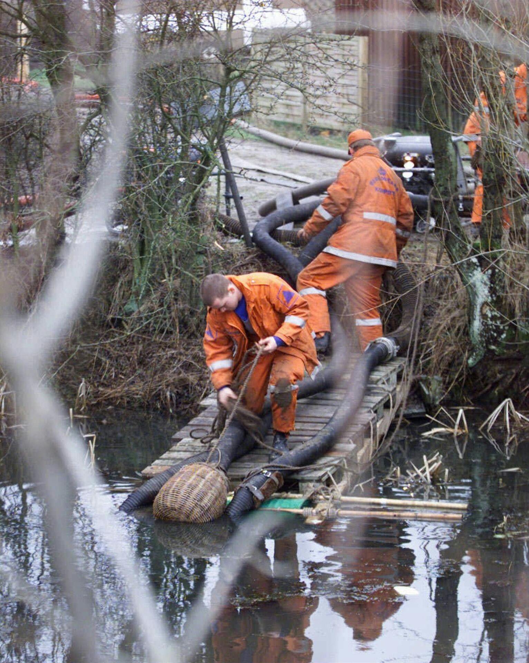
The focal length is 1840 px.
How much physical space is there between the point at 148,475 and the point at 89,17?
4.79 meters

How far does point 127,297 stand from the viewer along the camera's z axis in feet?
58.3

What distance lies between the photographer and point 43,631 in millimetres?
8555

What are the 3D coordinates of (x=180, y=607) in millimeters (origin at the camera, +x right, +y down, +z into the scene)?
(-413, 1356, 9047)

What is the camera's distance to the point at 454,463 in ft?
45.6

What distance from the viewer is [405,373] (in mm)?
15469

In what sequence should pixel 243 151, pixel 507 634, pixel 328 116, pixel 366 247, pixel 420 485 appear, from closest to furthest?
pixel 507 634 → pixel 420 485 → pixel 366 247 → pixel 328 116 → pixel 243 151

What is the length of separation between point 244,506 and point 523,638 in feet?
10.7

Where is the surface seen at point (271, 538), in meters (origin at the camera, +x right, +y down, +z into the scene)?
(0.04, 1.22, 10.87)

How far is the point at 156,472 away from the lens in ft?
40.2

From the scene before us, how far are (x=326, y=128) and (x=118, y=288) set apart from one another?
16.8 meters

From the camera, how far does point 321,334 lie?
52.1 ft

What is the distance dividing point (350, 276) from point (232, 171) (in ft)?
5.83

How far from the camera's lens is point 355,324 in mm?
16250

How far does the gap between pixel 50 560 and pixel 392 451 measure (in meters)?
4.98

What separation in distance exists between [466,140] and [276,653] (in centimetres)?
728

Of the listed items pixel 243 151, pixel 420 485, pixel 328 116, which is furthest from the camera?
pixel 243 151

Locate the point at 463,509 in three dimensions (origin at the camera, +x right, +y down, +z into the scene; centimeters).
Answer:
(126, 113, 1169)

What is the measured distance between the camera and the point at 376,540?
10672mm

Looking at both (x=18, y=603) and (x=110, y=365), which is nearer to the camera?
(x=18, y=603)

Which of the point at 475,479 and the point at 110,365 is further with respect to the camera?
the point at 110,365

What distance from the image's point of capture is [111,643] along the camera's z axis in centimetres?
832
